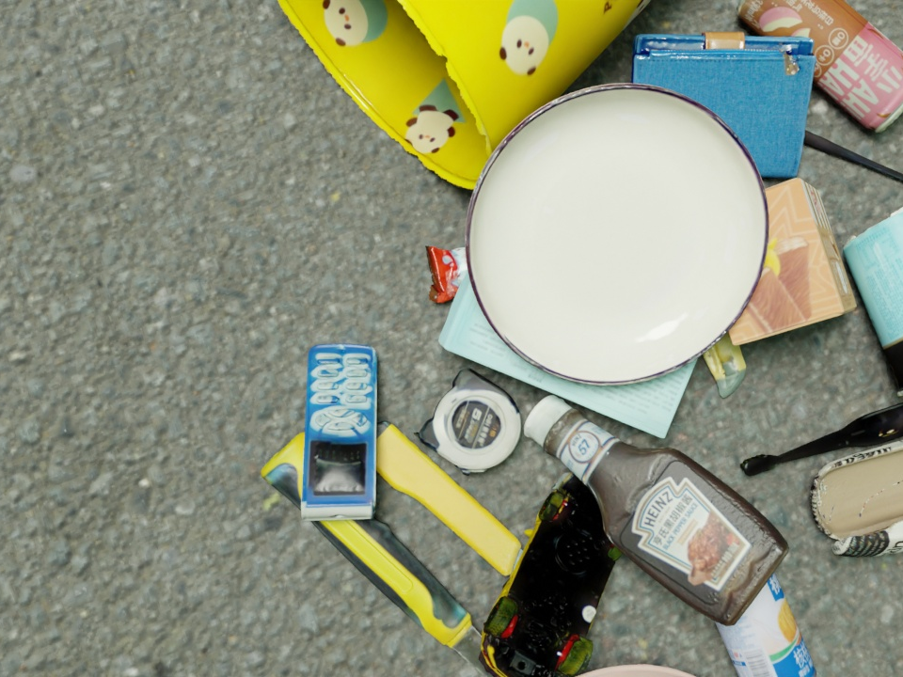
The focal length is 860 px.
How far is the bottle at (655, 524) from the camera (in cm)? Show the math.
Edges: (532, 409), (763, 586)
True size parallel to the image plane: about 20.0 cm
Size in pixels = sqrt((763 - 532)^2 + (586 - 409)^2) = 291 px
Distance = focal length * true size / size in pixels = 860 * 20.0 / 291 = 59.1 cm
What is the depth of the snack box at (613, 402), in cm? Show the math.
Edges: (449, 310), (682, 399)
True size parallel to the image plane: about 17.7 cm
Size in pixels = sqrt((682 - 449)^2 + (399 - 310)^2) = 249 px
Distance = focal length * true size / size in pixels = 860 * 17.7 / 249 = 61.1 cm
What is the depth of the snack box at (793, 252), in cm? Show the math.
Edges: (767, 187), (813, 323)
True size parallel to the image plane: about 10.2 cm
Size in pixels = sqrt((813 - 767)^2 + (323 - 187)^2) = 144 px
Distance = focal length * true size / size in pixels = 860 * 10.2 / 144 = 60.9 cm
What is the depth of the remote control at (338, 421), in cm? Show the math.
Edges: (340, 344), (338, 519)
True size parallel to the image plane: about 12.3 cm
Size in pixels = sqrt((340 - 338)^2 + (519 - 344)^2) = 175 px
Distance = focal length * true size / size in pixels = 860 * 12.3 / 175 = 60.4 cm
